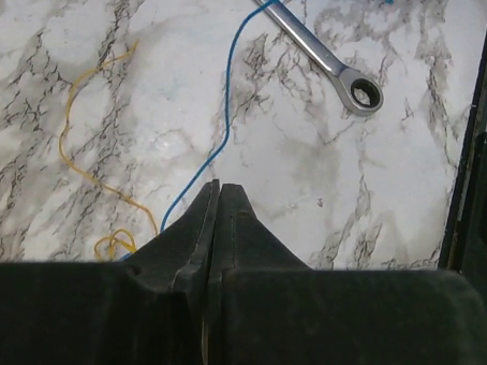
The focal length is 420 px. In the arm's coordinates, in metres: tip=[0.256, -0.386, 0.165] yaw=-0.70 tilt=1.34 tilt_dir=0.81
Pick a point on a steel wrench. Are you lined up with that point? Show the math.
Steel wrench: at (359, 93)
Where the gripper would land, going straight down: (175, 266)
Error right in the picture: about 0.151 m
Error up in the picture: about 0.155 m
Picture right, in the arm's axes = (cos(yaw), sin(yaw)) = (cos(-0.70), sin(-0.70)) = (0.765, -0.644)
Picture up, in the arm's axes = (-sin(yaw), cos(yaw)) = (0.644, 0.765)
Move = error right * picture right + error up * picture up = 0.151 * (0.765, -0.644) + 0.155 * (0.644, 0.765) = (0.215, 0.021) m
Goal = tip + move = (0.256, -0.386) + (0.215, 0.021) = (0.471, -0.365) m
Length of the move = sqrt(0.215^2 + 0.021^2) = 0.216 m
Lined up (within 0.02 m)? 0.216 >= 0.02, so no
